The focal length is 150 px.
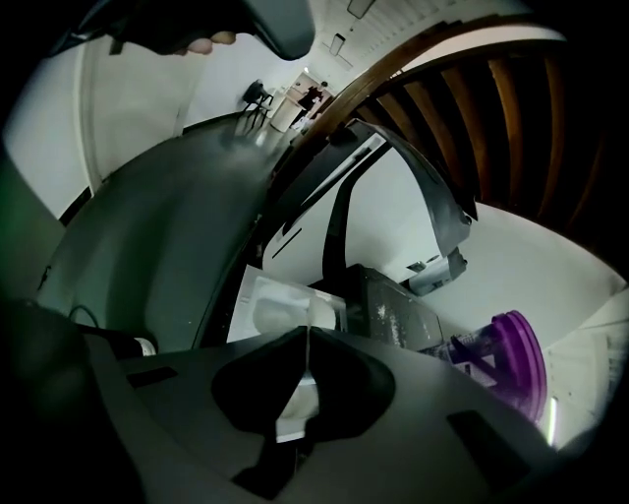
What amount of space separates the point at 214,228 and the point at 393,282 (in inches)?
43.29

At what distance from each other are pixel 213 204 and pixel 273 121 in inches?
122.53

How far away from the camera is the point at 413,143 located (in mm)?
964

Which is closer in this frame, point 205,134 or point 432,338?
point 432,338

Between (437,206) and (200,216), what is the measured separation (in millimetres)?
1265

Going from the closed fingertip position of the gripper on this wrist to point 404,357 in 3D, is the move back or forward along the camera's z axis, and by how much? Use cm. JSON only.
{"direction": "back", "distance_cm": 5.2}

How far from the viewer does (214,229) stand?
3.045 ft

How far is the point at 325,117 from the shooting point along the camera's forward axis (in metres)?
0.929

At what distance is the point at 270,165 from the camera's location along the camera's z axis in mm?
1778

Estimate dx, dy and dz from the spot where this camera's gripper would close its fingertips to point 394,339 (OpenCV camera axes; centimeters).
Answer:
(11.4, 5.4, 5.4)

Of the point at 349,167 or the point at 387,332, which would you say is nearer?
the point at 387,332

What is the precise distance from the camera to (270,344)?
0.074 metres

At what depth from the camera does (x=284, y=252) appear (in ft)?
2.063

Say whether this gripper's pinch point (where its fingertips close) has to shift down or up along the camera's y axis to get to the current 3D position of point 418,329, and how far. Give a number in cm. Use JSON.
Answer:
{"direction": "down", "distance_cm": 9.0}

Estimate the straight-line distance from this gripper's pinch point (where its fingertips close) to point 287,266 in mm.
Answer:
501

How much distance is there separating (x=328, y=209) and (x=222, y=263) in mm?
760

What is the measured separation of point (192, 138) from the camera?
1.130 meters

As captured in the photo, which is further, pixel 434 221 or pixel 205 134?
pixel 205 134

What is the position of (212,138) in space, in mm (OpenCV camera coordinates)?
(-1198, -1432, 1335)

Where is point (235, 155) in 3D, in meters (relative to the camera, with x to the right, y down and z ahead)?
(-0.887, -1.182, 1.443)

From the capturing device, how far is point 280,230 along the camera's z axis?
0.692m

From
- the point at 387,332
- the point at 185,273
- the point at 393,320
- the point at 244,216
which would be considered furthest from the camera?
the point at 244,216

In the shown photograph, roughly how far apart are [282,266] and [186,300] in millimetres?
577

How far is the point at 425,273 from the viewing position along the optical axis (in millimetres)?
813

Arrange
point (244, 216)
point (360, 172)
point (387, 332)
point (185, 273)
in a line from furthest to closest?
point (244, 216), point (185, 273), point (360, 172), point (387, 332)

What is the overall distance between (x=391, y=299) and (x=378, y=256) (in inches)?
8.89

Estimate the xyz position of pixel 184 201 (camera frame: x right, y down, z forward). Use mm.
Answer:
(-922, -395, 853)
